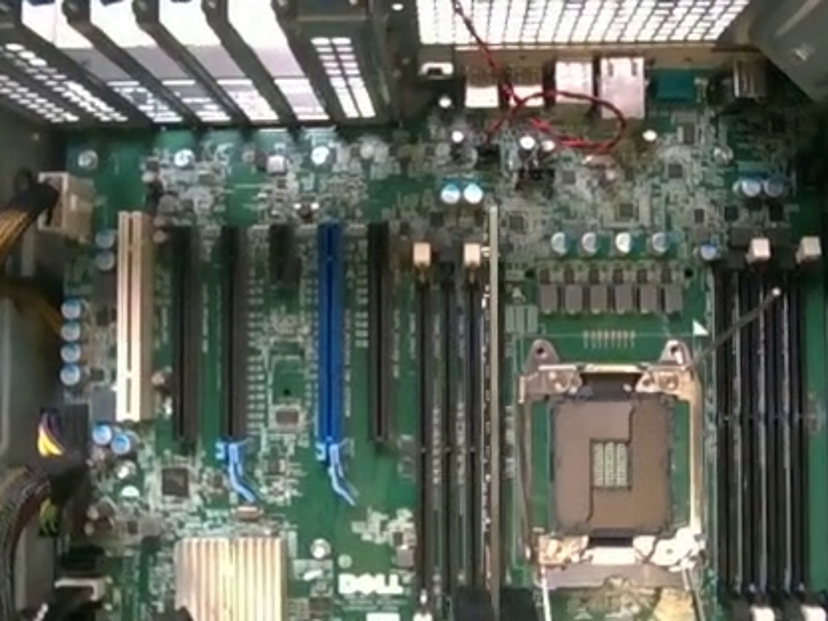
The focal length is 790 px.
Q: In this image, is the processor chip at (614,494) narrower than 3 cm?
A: no
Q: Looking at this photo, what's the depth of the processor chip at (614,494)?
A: 33 cm
